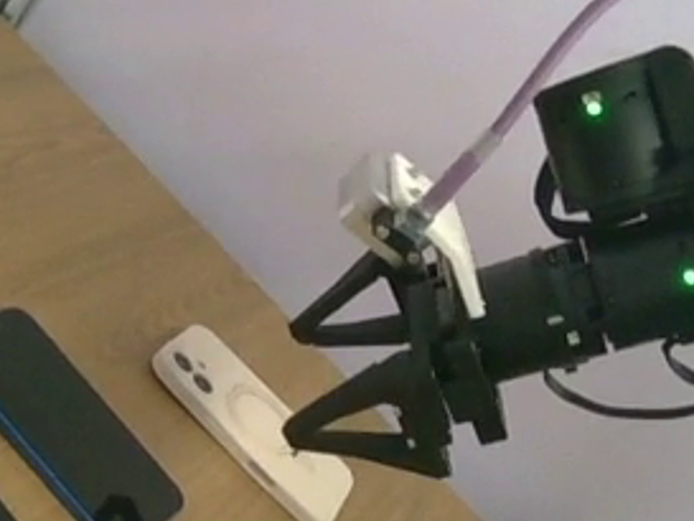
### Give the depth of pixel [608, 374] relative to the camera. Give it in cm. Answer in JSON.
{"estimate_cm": 78.8}

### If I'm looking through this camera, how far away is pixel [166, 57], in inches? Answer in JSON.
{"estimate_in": 33.2}

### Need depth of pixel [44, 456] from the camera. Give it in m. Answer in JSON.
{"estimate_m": 0.475}

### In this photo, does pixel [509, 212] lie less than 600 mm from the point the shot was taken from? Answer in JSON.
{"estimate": false}

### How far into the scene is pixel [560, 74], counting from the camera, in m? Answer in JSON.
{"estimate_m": 0.758}

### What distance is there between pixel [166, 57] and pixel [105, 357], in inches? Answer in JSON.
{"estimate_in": 13.6}

